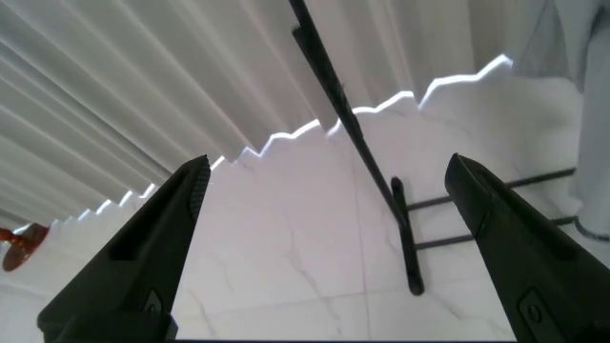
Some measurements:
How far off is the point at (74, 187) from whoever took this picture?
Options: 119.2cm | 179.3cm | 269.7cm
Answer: 179.3cm
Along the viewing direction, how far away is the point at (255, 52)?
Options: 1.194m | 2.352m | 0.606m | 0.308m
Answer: 1.194m
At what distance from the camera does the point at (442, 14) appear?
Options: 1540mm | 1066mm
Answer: 1066mm
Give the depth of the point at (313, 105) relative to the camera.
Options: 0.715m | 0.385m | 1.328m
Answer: 1.328m
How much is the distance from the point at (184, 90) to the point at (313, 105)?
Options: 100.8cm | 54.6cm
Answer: 54.6cm
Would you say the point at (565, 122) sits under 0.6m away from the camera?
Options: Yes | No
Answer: No
